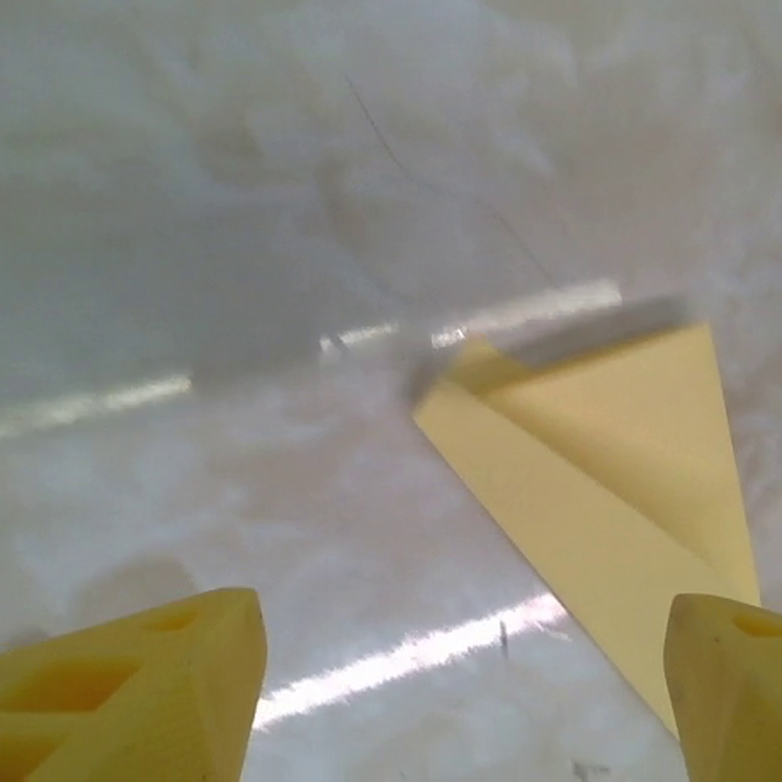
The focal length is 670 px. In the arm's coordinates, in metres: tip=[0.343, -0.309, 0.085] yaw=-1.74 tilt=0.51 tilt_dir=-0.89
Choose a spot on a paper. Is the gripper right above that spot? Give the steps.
Paper: pixel (599, 454)
Going straight down, the gripper lands at: (365, 502)
Gap right in the image: about 0.060 m
Gap up in the image: about 0.008 m
Image right, in the arm's axes = (cos(yaw), sin(yaw)) = (cos(-1.74), sin(-1.74)) = (-0.168, -0.986)
Image up, in the arm's axes = (-sin(yaw), cos(yaw)) = (0.986, -0.168)
Move = gap right * image right + gap up * image up = 0.060 * (-0.168, -0.986) + 0.008 * (0.986, -0.168) = (-0.002, -0.061) m
New position = tip + move = (0.343, -0.309) + (-0.002, -0.061) = (0.341, -0.370) m
Distance to move = sqrt((-0.002)^2 + (-0.061)^2) = 0.061 m
Lined up (within 0.02 m)? 0.061 >= 0.02, so no
